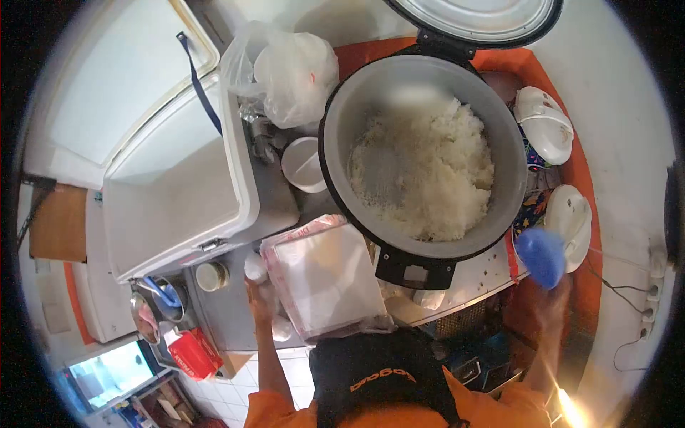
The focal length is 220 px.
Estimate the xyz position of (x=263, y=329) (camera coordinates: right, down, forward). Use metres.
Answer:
(-0.237, 0.317, 0.512)

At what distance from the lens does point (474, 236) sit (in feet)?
1.086

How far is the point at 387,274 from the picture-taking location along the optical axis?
1.010 feet

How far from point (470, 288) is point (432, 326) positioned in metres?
0.402

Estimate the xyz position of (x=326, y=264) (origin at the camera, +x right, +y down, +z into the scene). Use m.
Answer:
(-0.062, 0.135, 0.595)

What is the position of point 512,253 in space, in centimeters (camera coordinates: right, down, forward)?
(55.1, 13.0, 58.1)

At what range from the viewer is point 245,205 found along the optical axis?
0.277m

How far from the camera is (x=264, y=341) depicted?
19.15 inches

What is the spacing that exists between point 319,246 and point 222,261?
1.136 feet

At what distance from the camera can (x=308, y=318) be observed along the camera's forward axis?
0.591 meters

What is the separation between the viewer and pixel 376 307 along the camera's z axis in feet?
1.821

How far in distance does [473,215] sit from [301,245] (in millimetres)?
448

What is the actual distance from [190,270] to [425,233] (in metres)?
0.814

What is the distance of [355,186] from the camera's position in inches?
20.68

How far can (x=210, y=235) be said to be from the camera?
0.909ft

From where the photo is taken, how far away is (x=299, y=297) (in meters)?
0.599

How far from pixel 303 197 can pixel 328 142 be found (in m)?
0.283
